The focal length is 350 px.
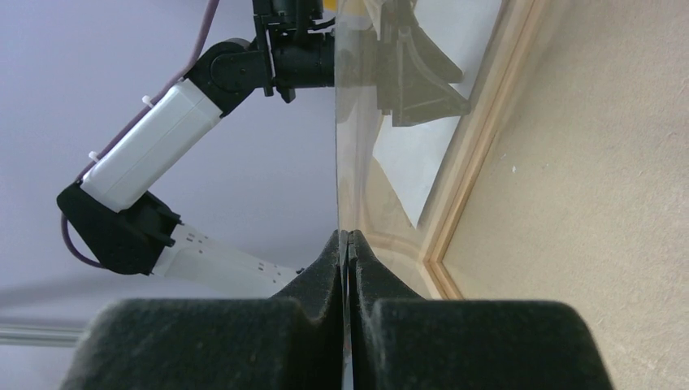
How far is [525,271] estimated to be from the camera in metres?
0.284

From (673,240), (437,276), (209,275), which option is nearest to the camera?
(673,240)

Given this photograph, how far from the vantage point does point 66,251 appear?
74.4 cm

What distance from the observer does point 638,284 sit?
199 mm

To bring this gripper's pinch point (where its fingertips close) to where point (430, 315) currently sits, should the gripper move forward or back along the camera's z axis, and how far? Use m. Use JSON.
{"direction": "back", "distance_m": 0.116}

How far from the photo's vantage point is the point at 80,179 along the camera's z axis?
39.2 centimetres

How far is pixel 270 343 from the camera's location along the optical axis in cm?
3.2

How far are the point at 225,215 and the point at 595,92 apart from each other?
71.7 centimetres

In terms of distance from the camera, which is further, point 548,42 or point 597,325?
point 548,42

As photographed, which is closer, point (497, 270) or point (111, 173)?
point (497, 270)

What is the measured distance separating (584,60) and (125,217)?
0.480 meters

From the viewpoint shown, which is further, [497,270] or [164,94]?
[164,94]

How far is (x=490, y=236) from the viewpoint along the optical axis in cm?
33.4

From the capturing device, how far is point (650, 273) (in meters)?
0.193

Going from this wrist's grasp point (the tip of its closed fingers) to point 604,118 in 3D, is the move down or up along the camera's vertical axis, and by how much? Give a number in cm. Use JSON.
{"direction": "up", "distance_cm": 7.1}

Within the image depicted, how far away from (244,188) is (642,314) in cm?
71.6

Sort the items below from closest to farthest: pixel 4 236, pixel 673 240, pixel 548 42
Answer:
pixel 673 240 < pixel 548 42 < pixel 4 236

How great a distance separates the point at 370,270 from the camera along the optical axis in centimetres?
9.7

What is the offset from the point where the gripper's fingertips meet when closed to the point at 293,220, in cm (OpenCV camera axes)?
(-13.2, 3.1, 67.4)

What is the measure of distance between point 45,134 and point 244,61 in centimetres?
60.0

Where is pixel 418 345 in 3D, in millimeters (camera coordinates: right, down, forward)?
(6, 13, 31)

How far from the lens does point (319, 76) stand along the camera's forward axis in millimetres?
363

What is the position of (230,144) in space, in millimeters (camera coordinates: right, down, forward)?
(-259, -121, 754)

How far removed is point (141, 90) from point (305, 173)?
36.6 centimetres

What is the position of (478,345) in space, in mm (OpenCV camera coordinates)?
(11, 13, 31)

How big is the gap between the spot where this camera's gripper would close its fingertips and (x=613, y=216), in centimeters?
17.9

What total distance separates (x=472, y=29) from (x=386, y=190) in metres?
0.248
